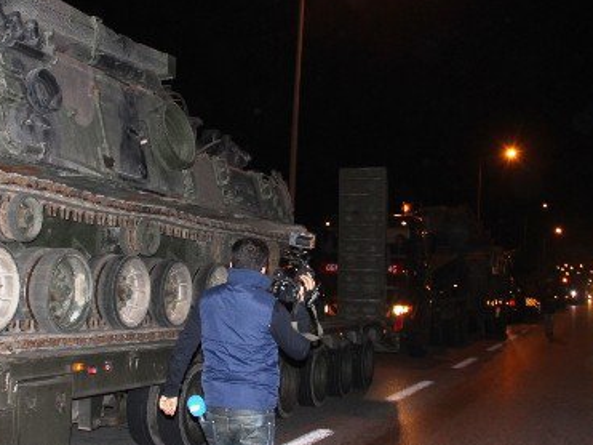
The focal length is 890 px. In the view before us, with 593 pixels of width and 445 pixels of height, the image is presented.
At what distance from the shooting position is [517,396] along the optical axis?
1393 centimetres

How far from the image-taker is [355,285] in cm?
1552

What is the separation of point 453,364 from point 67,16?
12.7 m

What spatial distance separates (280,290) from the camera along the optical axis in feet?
17.9

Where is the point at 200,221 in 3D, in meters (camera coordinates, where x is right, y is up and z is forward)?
(-1.15, 0.01, 10.62)

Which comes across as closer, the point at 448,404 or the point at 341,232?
the point at 448,404

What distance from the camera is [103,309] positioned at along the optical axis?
28.8 feet

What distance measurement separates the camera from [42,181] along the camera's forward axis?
7565 mm

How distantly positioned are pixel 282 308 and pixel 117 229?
4781mm

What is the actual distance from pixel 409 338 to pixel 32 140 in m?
13.8

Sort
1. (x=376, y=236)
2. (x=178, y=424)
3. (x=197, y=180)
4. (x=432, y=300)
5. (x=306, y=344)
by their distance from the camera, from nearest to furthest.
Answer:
1. (x=306, y=344)
2. (x=178, y=424)
3. (x=197, y=180)
4. (x=376, y=236)
5. (x=432, y=300)

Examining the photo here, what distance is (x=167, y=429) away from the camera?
28.2 feet

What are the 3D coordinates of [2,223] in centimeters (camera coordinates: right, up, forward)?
(-257, -1, 759)

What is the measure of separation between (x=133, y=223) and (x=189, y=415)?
2222 millimetres

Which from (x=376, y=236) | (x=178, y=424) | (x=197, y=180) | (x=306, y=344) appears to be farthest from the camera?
(x=376, y=236)

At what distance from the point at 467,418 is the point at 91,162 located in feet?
19.1

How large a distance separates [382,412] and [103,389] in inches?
217

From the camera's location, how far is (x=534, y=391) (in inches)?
576

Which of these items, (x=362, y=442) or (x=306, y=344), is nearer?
(x=306, y=344)

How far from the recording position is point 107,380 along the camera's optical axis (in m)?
7.40

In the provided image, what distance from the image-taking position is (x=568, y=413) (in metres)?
12.2

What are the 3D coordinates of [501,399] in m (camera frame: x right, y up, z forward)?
(2.98, -2.59, 13.49)

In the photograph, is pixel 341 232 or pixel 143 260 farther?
pixel 341 232
